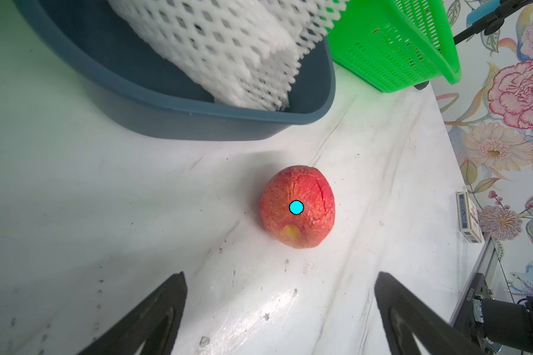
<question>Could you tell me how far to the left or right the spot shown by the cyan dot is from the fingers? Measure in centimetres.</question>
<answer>right 0.9 centimetres</answer>
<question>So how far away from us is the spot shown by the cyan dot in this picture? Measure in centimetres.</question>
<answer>~11.8 centimetres</answer>
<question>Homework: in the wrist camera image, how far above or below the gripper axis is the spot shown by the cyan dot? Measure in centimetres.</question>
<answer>up 1.8 centimetres</answer>
